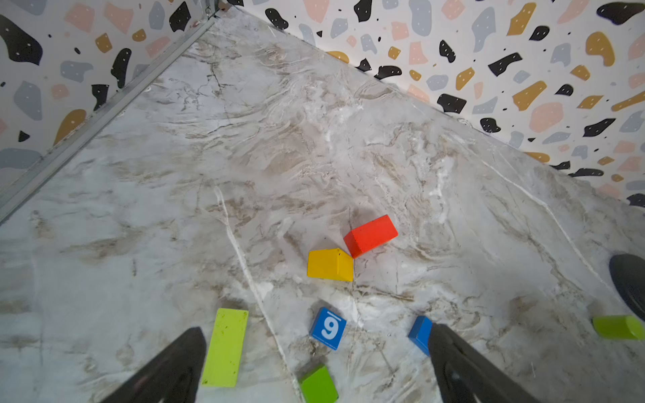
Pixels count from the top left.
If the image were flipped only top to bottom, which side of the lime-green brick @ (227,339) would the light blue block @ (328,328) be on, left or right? right
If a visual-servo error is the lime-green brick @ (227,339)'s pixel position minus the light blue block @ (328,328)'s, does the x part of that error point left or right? left
